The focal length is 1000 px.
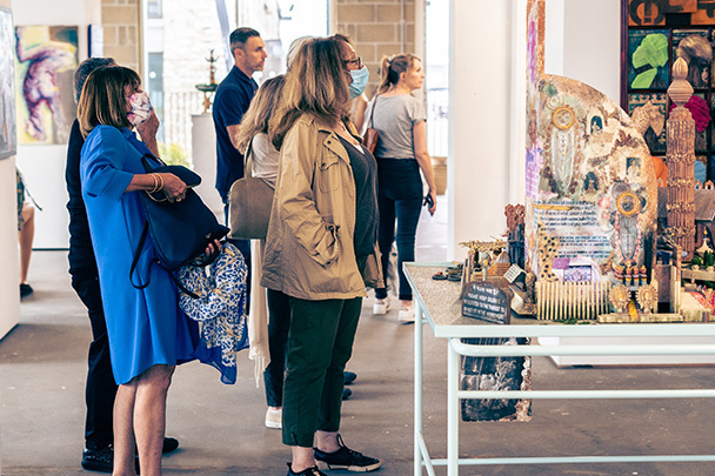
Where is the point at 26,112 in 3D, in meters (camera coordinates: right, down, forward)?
(-3.00, -1.14, 9.03)

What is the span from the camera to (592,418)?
4.36 metres

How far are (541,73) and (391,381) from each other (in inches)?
100

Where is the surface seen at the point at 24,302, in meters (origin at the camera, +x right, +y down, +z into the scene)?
(-2.36, 0.46, 7.07)

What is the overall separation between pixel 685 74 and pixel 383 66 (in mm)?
3342

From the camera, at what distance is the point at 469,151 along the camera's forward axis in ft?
23.1

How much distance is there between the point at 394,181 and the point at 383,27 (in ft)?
26.0

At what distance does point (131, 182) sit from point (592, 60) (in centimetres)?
284

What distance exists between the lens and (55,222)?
9.36 m

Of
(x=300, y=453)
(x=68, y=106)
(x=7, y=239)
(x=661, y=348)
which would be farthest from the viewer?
(x=68, y=106)

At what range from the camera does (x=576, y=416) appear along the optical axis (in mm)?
4395

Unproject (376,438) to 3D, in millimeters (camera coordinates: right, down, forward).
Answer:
(80, 828, 4116)

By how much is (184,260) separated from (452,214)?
4.19 meters

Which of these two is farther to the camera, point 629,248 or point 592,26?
point 592,26

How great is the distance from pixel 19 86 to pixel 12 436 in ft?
17.7

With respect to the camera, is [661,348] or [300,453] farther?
[300,453]

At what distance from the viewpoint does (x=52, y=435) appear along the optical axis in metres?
4.18

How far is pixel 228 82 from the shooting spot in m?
4.69

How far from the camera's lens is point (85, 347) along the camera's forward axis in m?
5.74

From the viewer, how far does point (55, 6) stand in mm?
8993

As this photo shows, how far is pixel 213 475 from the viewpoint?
12.2ft

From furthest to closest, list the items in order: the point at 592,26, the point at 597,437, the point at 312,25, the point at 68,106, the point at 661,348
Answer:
the point at 312,25 > the point at 68,106 > the point at 592,26 > the point at 597,437 > the point at 661,348

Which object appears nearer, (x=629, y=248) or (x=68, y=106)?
(x=629, y=248)
